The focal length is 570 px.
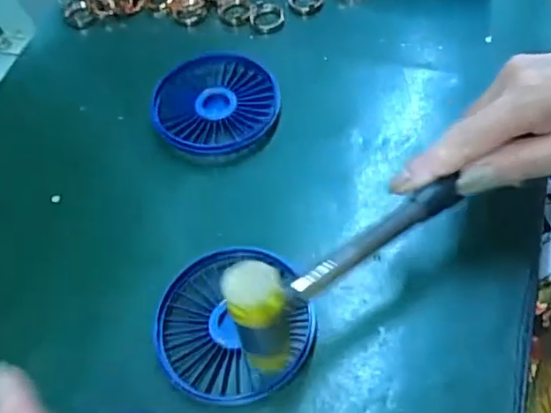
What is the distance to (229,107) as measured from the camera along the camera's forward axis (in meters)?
0.401

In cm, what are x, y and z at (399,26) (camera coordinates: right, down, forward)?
(9.6, -14.0, 43.7)

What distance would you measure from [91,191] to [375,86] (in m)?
0.210

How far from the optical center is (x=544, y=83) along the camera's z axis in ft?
0.885

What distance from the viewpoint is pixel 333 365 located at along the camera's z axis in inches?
12.59

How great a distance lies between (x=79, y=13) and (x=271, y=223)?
0.252 metres

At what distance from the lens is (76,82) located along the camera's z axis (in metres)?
0.437

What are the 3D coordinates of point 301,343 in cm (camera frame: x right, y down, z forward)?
(1.4, 7.5, 31.2)

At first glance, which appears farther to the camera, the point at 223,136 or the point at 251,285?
the point at 223,136

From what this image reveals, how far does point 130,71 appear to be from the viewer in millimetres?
442

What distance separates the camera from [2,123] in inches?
16.11

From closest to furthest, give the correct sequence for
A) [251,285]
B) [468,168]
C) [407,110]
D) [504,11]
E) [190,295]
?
[251,285] < [468,168] < [190,295] < [407,110] < [504,11]

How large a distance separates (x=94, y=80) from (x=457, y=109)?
268mm

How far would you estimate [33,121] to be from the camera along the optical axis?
41.7 centimetres

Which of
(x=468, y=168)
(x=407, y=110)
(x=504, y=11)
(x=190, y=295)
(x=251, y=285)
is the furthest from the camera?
(x=504, y=11)

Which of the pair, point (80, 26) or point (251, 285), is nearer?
point (251, 285)

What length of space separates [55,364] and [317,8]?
31.6cm

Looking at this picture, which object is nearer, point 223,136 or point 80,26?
point 223,136

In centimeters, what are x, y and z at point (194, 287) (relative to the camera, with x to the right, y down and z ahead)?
(-4.7, 4.7, 33.5)

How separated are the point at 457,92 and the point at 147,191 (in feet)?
0.738

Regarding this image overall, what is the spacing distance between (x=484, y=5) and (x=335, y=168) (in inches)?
7.62

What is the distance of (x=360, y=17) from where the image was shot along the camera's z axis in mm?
446

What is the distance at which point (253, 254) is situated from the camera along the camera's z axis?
1.112 ft
